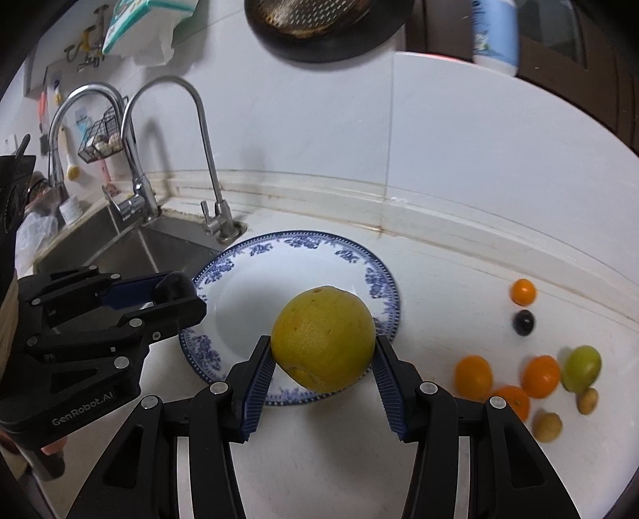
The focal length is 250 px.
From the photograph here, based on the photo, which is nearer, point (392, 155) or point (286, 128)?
point (392, 155)

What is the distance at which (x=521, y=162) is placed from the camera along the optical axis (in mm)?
197

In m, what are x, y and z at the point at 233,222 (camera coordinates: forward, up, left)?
(0.379, 0.085, 0.146)

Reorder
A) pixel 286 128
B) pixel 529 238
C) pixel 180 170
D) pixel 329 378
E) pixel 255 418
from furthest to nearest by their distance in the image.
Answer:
pixel 180 170, pixel 286 128, pixel 529 238, pixel 329 378, pixel 255 418

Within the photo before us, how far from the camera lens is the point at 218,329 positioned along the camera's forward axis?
212mm

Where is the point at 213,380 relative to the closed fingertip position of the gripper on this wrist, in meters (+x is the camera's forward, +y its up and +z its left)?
(0.035, -0.046, 0.086)

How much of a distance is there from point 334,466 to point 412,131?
336 mm

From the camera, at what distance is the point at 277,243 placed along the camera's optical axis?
0.302 meters

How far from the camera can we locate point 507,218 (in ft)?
0.818

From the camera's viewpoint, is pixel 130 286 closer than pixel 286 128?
Yes

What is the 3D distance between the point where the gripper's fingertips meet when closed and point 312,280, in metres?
0.134

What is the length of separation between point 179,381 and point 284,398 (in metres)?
0.098

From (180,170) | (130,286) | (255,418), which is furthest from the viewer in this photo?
(180,170)

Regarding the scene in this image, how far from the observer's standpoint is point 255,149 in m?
0.352

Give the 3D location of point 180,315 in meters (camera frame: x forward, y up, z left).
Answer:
(0.122, -0.023, 0.082)

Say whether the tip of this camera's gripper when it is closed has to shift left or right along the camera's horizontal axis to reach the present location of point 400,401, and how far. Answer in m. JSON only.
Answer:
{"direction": "right", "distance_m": 0.024}

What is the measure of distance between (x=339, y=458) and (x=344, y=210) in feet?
0.994

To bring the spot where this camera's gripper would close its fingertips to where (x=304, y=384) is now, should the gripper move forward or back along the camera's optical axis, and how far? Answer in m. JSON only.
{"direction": "back", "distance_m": 0.026}

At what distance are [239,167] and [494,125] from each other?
39.8 cm

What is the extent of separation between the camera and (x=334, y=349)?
0.095 metres

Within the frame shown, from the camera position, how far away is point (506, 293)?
239mm

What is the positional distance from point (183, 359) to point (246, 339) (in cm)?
6.5

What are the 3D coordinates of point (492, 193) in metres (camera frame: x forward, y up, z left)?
(0.242, 0.102, -0.211)

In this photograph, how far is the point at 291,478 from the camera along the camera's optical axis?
0.399ft

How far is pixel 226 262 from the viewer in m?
0.277

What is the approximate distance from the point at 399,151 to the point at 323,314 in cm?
25.8

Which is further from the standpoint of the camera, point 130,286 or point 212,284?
point 212,284
